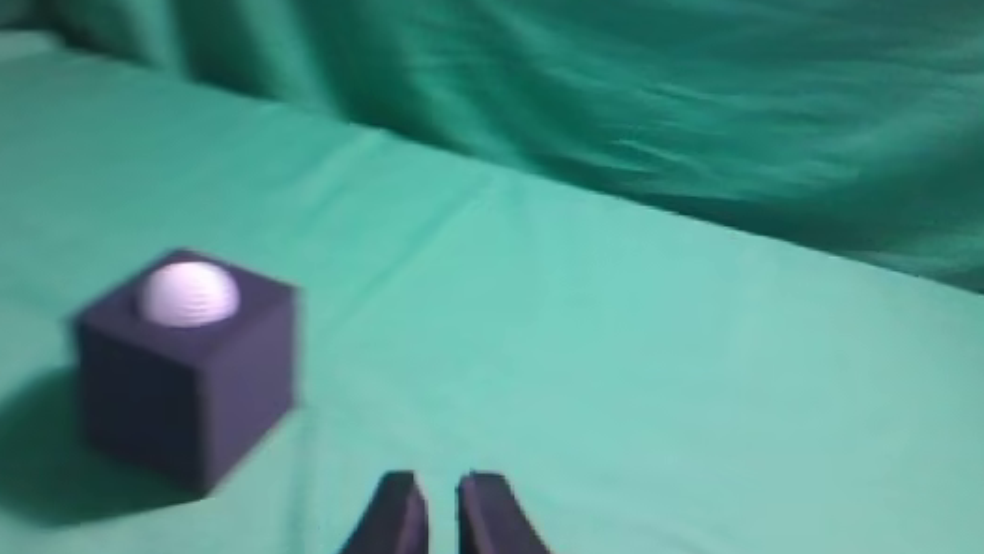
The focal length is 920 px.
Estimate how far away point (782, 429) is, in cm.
53.5
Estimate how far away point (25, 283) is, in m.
0.609
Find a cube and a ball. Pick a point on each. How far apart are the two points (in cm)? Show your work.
Cube: pixel (189, 371), depth ~ 41.3 cm
Ball: pixel (186, 292), depth ~ 43.6 cm
Difference across the image ~ 3.6 cm
Depth difference = 43.6 - 41.3 = 2.3 cm
Straight-line distance = sqrt(difference across the image**2 + depth difference**2) = sqrt(3.6**2 + 2.3**2) = 4.3 cm
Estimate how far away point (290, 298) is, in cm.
46.7
